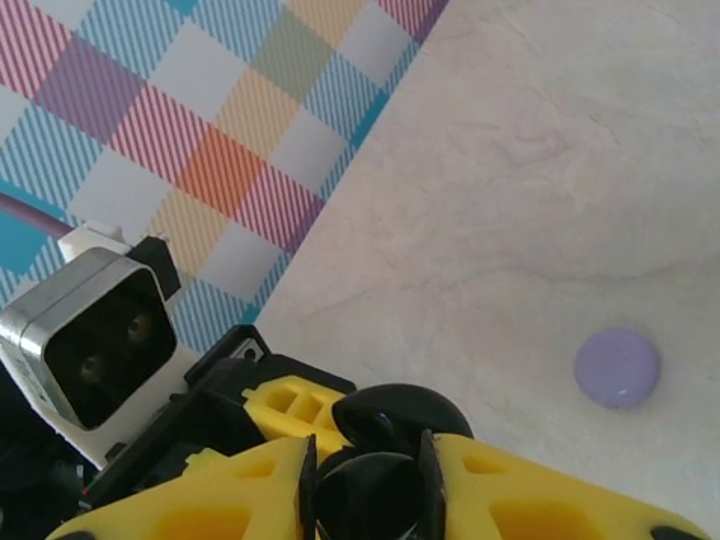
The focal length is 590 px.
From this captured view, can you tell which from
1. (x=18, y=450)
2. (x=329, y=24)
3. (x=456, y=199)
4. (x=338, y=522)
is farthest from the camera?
(x=329, y=24)

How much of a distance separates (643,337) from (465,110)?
0.336 metres

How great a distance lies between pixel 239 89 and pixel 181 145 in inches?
3.92

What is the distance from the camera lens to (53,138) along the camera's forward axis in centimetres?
64.0

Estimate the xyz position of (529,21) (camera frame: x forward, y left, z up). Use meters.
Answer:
(0.617, -0.180, 0.264)

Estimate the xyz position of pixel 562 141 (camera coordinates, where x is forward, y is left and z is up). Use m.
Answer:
(0.503, -0.174, 0.111)

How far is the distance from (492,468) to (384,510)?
20mm

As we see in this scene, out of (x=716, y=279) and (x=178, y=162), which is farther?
(x=178, y=162)

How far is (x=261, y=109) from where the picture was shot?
0.747m

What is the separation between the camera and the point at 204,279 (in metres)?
0.772

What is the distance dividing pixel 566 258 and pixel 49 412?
0.367 meters

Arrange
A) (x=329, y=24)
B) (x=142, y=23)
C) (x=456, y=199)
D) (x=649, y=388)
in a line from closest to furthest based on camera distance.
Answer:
(x=649, y=388)
(x=456, y=199)
(x=142, y=23)
(x=329, y=24)

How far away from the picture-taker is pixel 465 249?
53.2cm

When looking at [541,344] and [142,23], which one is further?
[142,23]

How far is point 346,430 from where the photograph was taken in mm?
183

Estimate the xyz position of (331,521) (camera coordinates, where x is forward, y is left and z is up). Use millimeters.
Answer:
(90, 4, -37)

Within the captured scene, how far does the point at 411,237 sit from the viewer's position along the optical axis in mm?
597

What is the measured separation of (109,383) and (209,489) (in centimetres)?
12.5

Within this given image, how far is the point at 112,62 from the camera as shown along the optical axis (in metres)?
0.648

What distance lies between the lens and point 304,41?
75.1 centimetres

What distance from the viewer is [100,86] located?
64.9 centimetres

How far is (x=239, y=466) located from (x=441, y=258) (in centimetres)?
48.1
